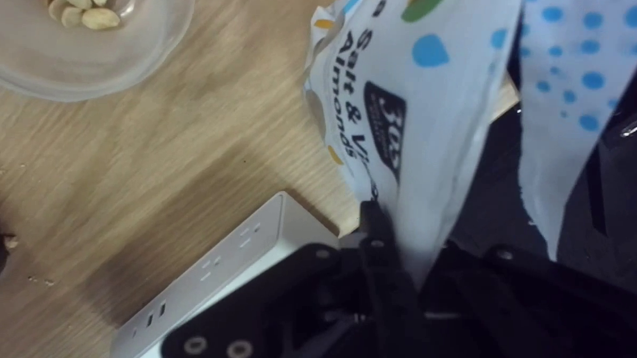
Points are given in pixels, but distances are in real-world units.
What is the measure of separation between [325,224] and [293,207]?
1.80 inches

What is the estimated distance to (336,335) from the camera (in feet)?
0.401

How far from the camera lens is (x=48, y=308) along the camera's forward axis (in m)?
0.294

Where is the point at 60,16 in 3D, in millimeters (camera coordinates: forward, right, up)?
(201, -132, 83)

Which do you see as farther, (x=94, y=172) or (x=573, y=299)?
(x=94, y=172)

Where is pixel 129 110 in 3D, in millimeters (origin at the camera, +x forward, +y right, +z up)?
(234, -113, 41)

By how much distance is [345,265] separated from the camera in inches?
4.86

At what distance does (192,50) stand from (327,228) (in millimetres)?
158

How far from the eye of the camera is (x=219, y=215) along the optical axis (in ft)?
0.930

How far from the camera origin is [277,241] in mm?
237

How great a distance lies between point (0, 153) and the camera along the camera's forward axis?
232mm

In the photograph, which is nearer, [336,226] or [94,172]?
[94,172]

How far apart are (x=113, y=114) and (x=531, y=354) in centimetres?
23.9

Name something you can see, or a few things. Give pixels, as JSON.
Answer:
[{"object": "sachet", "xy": [436, 94]}]

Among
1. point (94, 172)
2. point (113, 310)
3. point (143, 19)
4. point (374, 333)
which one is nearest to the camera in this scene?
point (374, 333)

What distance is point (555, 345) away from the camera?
0.075 m

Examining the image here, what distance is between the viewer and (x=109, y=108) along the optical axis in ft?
0.760

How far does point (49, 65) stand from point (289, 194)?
0.526 feet
